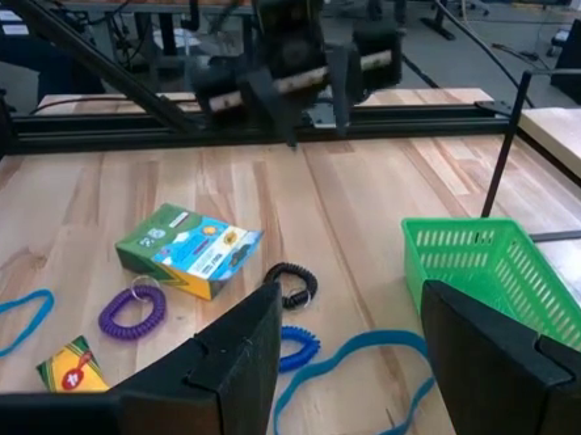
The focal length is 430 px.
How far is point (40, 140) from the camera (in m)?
0.526
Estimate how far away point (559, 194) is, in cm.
54.6
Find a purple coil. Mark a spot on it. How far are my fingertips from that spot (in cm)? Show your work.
Where the fingertips would meet: at (363, 307), depth ≈ 10.9 cm
Purple coil: at (129, 333), depth ≈ 33.1 cm
Ahead = object depth − fingertip depth = 33.1 − 10.9 = 22.2 cm
Right of the fingertips ≈ -16.0 cm
Down from the fingertips ≈ 5.9 cm
Straight-line distance = √(ahead² + right² + down²) = √(22.2² + (-16.0)² + 5.9²) = 28.0 cm
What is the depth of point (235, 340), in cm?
7.4
